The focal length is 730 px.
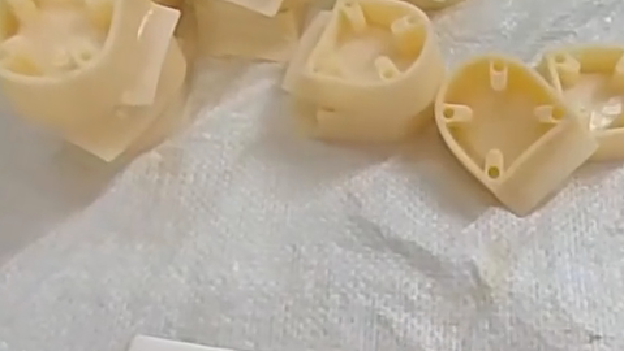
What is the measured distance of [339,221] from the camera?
11.87 inches

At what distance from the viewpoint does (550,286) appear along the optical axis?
0.922 ft

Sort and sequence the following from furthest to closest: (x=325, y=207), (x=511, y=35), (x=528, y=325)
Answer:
(x=511, y=35) > (x=325, y=207) > (x=528, y=325)

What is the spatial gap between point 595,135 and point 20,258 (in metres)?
0.236

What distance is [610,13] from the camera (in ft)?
1.112

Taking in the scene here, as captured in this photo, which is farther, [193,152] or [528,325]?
[193,152]

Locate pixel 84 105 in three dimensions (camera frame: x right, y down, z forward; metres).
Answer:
(-0.077, -0.024, 0.255)

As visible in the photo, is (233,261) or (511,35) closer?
(233,261)

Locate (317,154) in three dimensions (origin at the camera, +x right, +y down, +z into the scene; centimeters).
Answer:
(0.2, -0.9, 31.4)

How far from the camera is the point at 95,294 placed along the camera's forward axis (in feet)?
0.961

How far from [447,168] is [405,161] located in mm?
18

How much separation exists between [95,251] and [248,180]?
6.7cm

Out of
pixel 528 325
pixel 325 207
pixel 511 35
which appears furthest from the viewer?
pixel 511 35

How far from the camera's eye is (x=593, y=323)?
0.274 metres

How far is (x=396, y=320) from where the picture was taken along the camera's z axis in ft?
0.928

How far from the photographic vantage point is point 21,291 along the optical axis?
294 mm

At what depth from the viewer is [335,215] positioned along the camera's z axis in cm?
30.2

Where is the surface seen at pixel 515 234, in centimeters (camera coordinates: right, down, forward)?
(8.2, 2.4, 29.3)

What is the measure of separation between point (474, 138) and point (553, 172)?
3.4 cm

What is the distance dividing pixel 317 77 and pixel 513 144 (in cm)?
8.6

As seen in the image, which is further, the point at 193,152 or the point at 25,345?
the point at 193,152

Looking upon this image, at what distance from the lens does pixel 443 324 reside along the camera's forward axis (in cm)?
28.1

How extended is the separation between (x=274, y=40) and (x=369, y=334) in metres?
0.141
